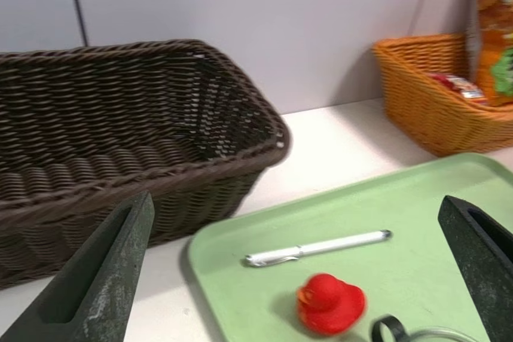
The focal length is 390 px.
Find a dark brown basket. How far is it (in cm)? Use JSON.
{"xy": [30, 136], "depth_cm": 35.6}
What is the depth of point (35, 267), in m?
0.28
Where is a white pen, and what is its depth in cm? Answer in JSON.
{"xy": [269, 257], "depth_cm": 32.3}
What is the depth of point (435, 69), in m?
0.55
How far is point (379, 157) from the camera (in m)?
0.46
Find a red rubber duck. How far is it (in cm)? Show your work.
Location: (330, 299)
Endpoints: (297, 291), (357, 319)
Apparent size = sqrt((357 - 297)**2 + (319 - 291)**2) = 66 px
True size ~ 4.9 cm
Depth = focal length * true size / apparent size = 390 * 4.9 / 66 = 29.0 cm
